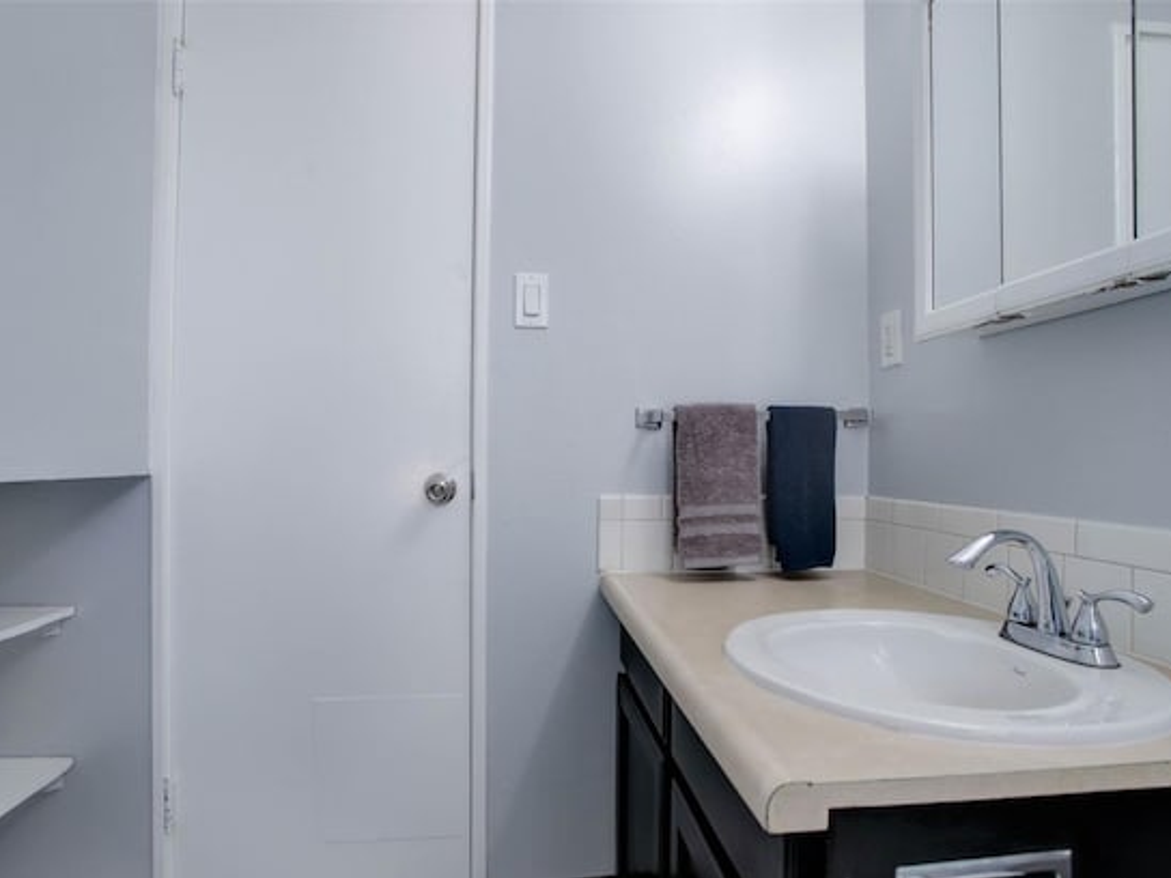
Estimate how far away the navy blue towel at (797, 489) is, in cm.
122.9
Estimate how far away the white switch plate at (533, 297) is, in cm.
124.1
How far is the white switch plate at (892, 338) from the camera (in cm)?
122.6
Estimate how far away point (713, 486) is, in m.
1.20
